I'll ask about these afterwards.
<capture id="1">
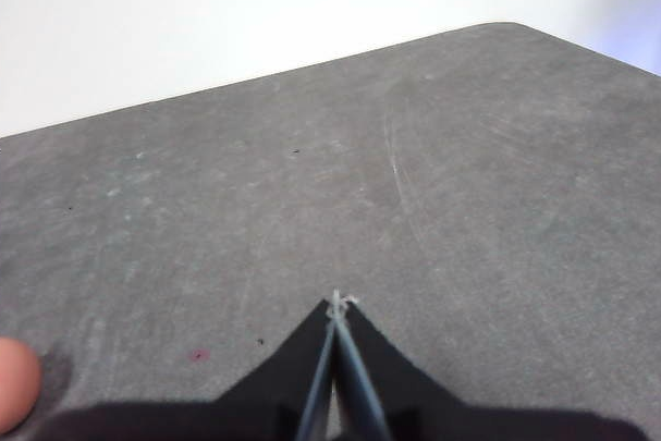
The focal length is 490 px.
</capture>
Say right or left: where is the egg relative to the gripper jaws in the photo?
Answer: Left.
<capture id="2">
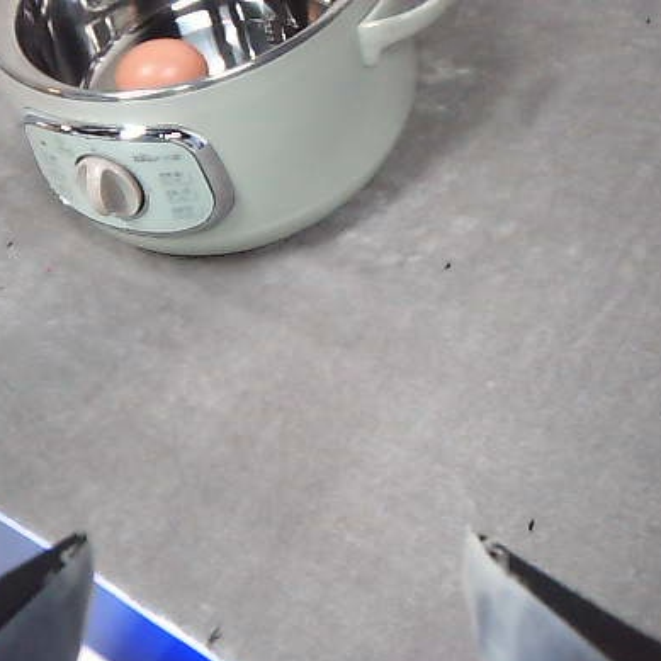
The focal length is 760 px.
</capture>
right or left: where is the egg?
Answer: Left.
